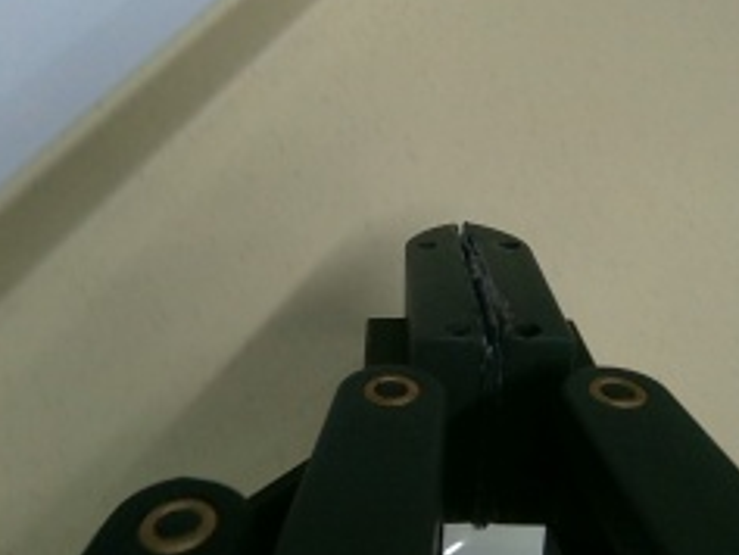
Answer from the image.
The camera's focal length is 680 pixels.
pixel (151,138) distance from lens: 11.9 centimeters
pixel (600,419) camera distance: 6.3 centimeters
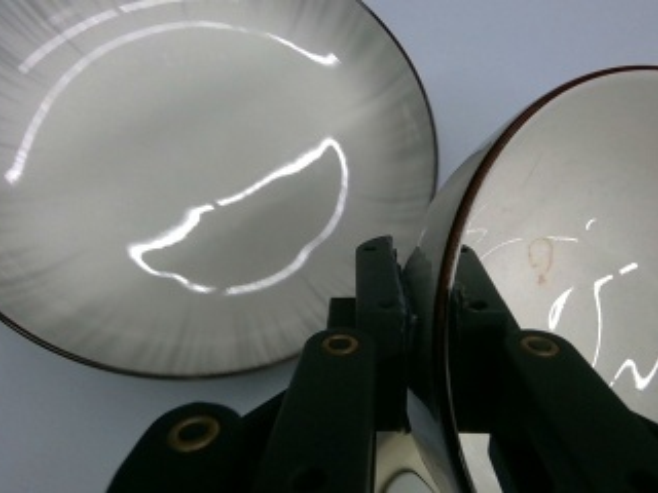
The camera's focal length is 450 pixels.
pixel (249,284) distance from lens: 18.2 centimeters
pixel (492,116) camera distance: 23.6 centimeters
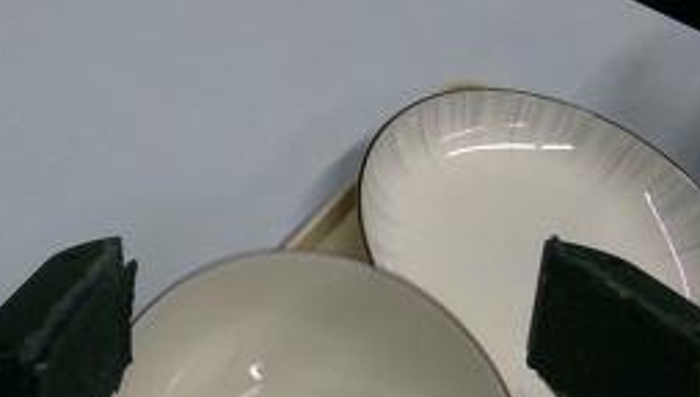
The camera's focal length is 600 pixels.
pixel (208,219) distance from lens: 27.0 centimeters
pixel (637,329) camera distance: 8.1 centimeters
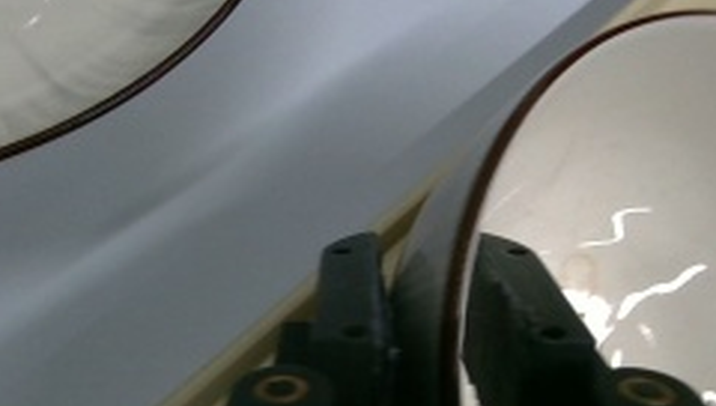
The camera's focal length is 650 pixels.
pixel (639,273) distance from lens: 15.1 centimeters
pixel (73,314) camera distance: 12.6 centimeters
